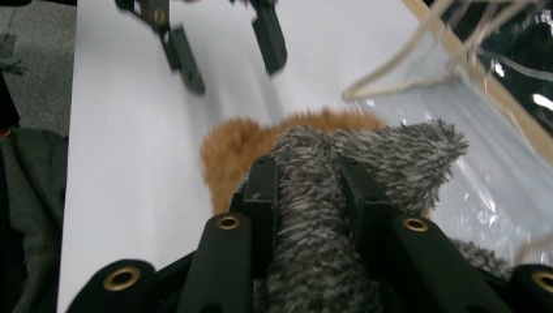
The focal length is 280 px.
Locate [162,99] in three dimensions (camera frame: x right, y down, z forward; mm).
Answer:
(-114, -57, 281)

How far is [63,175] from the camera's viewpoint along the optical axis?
328mm

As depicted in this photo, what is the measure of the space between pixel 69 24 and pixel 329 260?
1.602 meters

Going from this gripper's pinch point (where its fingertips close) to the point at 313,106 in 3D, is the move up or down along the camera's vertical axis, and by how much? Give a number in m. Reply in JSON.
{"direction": "up", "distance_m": 0.063}

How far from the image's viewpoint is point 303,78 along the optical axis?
34.1cm

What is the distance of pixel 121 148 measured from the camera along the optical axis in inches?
9.63

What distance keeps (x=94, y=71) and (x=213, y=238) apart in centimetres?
29.7

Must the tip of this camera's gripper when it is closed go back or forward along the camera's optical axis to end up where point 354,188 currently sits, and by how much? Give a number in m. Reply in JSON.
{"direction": "back", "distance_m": 0.034}

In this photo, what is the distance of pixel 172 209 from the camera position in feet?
0.738

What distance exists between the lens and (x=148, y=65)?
0.302 metres

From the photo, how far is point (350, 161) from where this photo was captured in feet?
0.313

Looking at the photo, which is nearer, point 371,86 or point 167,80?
point 167,80

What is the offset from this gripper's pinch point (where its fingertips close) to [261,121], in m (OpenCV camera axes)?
(-0.024, -0.042, 0.179)

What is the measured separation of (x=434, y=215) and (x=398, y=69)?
8.27 inches

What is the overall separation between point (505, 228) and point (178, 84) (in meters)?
0.360

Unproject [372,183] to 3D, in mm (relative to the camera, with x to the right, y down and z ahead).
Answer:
(27, 8, 80)

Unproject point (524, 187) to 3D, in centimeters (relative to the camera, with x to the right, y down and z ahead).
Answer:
(27.6, 3.4, 31.3)

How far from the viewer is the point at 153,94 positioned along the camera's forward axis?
28.3 centimetres

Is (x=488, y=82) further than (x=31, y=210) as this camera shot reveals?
Yes

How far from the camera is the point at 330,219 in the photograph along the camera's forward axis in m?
0.076

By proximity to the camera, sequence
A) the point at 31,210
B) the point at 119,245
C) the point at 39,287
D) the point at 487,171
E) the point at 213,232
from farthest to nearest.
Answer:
the point at 487,171 > the point at 31,210 > the point at 39,287 > the point at 119,245 > the point at 213,232

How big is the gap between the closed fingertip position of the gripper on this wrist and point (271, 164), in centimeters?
2.3

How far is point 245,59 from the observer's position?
339 mm

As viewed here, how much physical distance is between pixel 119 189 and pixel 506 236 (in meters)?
0.353

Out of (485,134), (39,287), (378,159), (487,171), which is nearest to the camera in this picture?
(378,159)

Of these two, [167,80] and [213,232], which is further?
[167,80]

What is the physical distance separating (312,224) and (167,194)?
0.608ft
